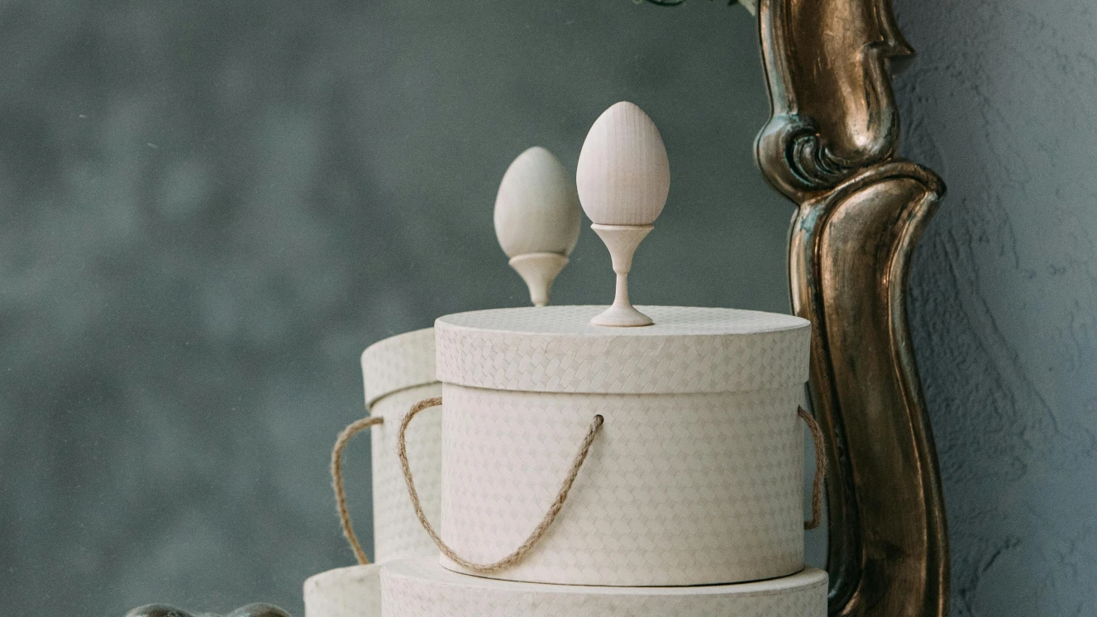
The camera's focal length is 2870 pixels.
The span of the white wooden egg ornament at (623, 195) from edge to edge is 0.05 m.
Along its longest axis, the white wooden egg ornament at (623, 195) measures 0.11 m.
